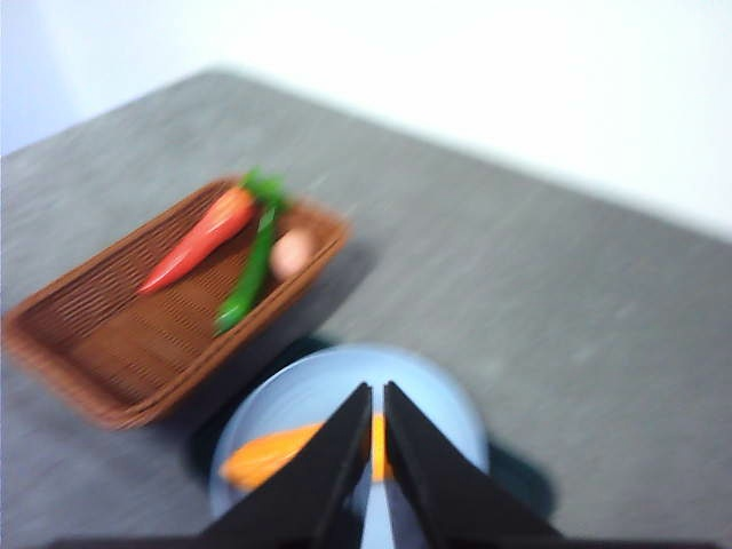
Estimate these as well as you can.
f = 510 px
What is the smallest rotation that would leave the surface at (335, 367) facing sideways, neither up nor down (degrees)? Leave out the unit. 39
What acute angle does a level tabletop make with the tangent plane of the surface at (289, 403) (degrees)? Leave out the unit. 32
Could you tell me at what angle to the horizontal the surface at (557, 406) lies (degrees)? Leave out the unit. 0
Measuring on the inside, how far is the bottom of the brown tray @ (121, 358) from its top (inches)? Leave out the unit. 2.2
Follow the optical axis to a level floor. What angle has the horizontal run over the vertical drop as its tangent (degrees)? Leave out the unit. 47
